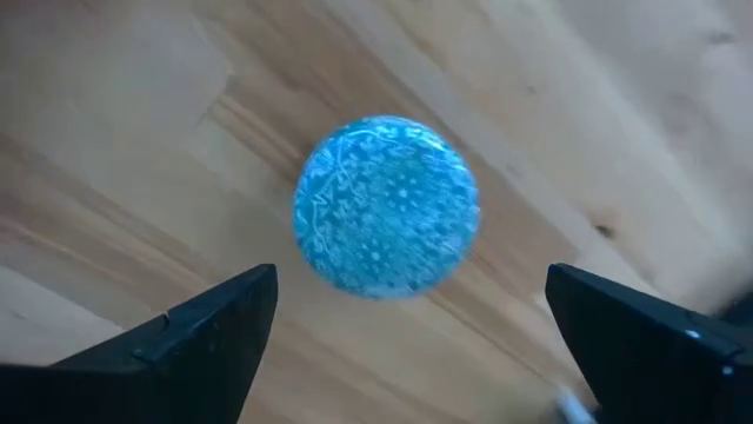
Up or down, in the image from the gripper's camera, to point the fingers at the light-blue holder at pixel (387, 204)? Reply in plain English.

Should be up.

Camera-to-light-blue holder range? Reply in plain English.

The depth is 4.8 in.

Tell me the sideways offset of the light-blue holder relative to the end effector. Reply in plain English.

Roughly 0.4 in to the left for the light-blue holder.

